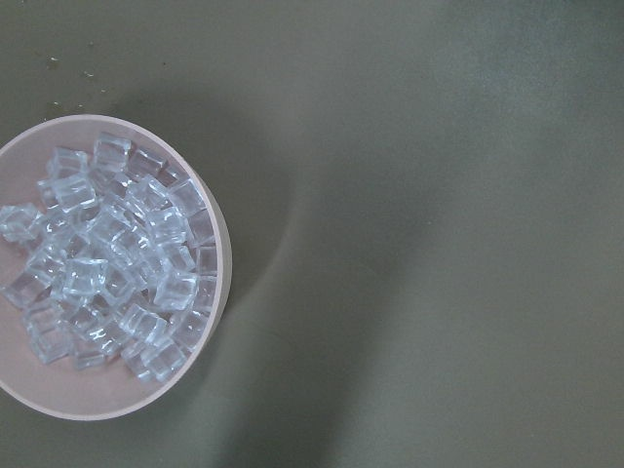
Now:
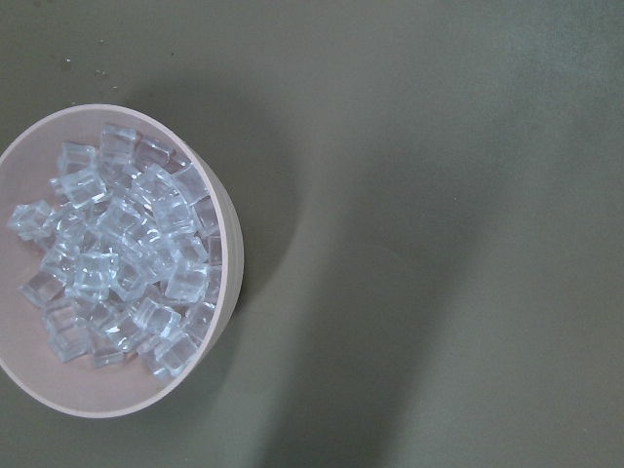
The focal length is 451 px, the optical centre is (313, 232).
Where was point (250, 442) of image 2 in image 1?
[225, 443]
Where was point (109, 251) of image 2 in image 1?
[99, 256]
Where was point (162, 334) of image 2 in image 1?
[147, 340]
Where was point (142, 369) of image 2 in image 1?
[125, 372]
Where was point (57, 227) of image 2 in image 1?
[44, 231]
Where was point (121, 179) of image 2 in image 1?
[113, 187]
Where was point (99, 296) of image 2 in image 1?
[85, 300]
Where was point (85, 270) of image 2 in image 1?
[74, 275]
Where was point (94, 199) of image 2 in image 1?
[83, 204]
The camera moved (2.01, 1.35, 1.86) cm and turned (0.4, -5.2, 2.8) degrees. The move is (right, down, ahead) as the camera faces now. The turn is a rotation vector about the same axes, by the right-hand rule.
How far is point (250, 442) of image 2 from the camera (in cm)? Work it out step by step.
Match in image 1: (225, 443)
Lens distortion: small
Corrected for the turn = (225, 443) rotated by (-0.4, 5.2, -2.8) degrees = (277, 447)
Parallax in x = 277 - 250 = 27 px
Pixels from centre = 277 - 313 = -36 px
Depth = (focal length * move right - pixels from centre * move ahead) / parallax = (451 * 2.01 - (-36) * 1.86) / 27 = (906.51 - (-66.96)) / 27 = 973.47 / 27 = 36.1 cm
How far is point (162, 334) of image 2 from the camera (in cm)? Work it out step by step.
Match in image 1: (147, 340)
Lens distortion: small
Corrected for the turn = (147, 340) rotated by (-0.4, 5.2, -2.8) degrees = (197, 347)
Parallax in x = 197 - 162 = 35 px
Pixels from centre = 197 - 313 = -116 px
Depth = (focal length * move right - pixels from centre * move ahead) / parallax = (451 * 2.01 - (-116) * 1.86) / 35 = (906.51 - (-215.76)) / 35 = 1122.27 / 35 = 32.1 cm
